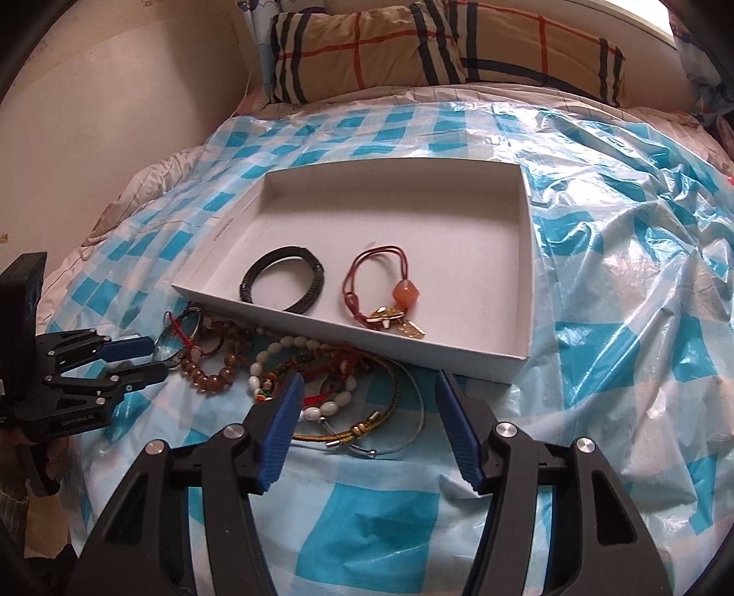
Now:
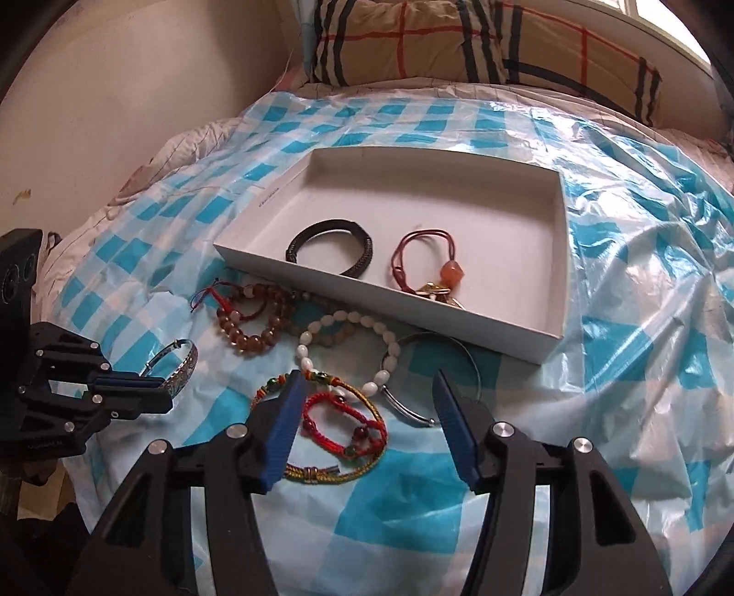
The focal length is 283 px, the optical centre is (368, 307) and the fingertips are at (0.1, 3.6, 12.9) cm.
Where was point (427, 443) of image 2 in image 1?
[386, 478]
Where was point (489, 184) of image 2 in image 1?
[446, 189]
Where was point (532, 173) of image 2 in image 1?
[493, 171]
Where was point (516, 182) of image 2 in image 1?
[476, 183]
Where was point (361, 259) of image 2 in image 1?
[311, 288]
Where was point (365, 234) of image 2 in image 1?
[316, 261]
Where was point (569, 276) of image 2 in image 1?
[537, 281]
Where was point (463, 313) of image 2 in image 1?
[412, 342]
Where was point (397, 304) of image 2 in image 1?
[348, 336]
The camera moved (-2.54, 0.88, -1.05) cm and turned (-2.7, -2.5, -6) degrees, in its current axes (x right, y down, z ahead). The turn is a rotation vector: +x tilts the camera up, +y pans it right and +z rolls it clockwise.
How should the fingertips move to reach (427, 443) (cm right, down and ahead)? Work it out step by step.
Match in image 1: (386, 478)
Lens distortion: too large to triangulate
Depth by eye ~ 13.6 cm
Right of the camera ~ 3.1 cm
Down from the camera ~ 7.2 cm
From the fingertips = (right, down, depth) - fingertips = (3.1, 7.2, 13.6) - (0.1, 3.6, 12.9) = (3.0, 3.6, 0.7) cm
Between the fingers? no
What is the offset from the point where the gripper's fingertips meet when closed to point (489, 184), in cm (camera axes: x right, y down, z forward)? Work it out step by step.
Match in image 1: (446, 189)
Lens distortion: too large to triangulate
Depth by eye ~ 24.6 cm
Right of the camera ~ 12.1 cm
Down from the camera ~ -12.3 cm
From the fingertips = (right, down, depth) - fingertips = (12.1, -12.3, 24.6) - (0.1, 3.6, 12.9) = (12.0, -15.9, 11.7) cm
Between the fingers? no
